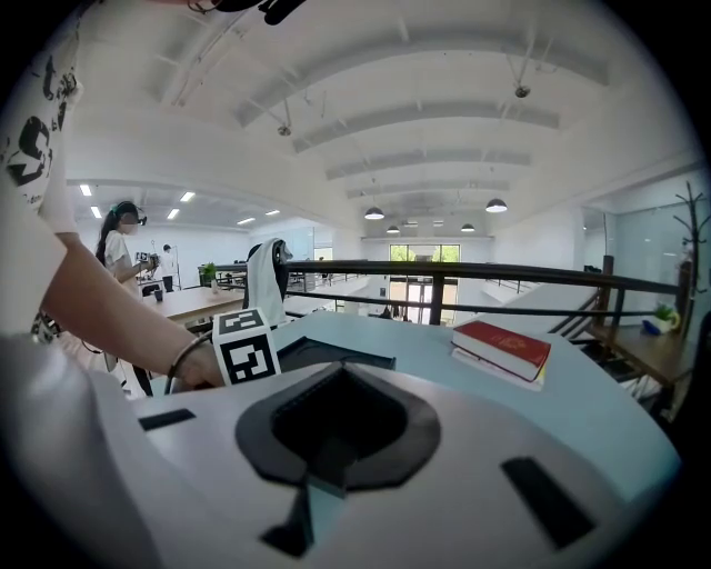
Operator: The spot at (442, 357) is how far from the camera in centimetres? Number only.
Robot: 42
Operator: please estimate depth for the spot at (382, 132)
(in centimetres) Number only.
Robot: 292
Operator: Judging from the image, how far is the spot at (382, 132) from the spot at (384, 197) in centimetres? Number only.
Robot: 332
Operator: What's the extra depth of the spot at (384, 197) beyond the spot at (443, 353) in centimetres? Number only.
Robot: 573
